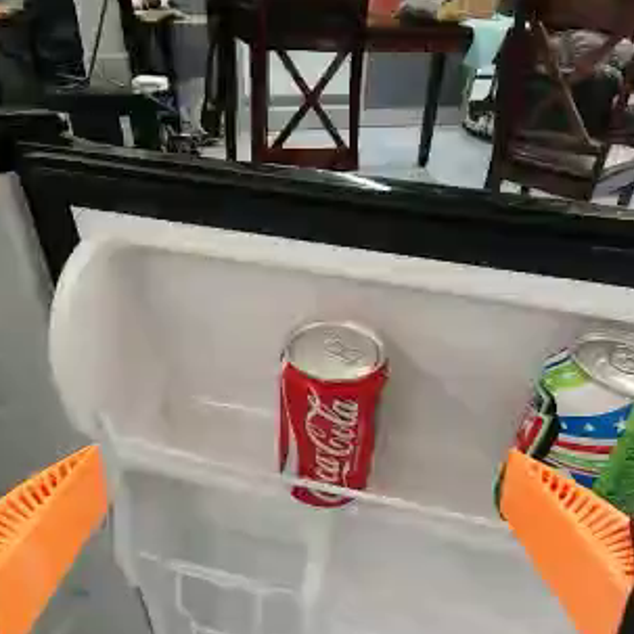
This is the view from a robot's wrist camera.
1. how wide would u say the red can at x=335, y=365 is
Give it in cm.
5 centimetres.
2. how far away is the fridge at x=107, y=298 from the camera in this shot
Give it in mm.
292 millimetres.
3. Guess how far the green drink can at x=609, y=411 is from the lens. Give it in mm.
219 millimetres.
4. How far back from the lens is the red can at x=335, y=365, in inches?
10 inches.
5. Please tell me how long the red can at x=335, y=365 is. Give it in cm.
9 centimetres.
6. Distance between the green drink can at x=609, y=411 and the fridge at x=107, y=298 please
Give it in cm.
27 centimetres.
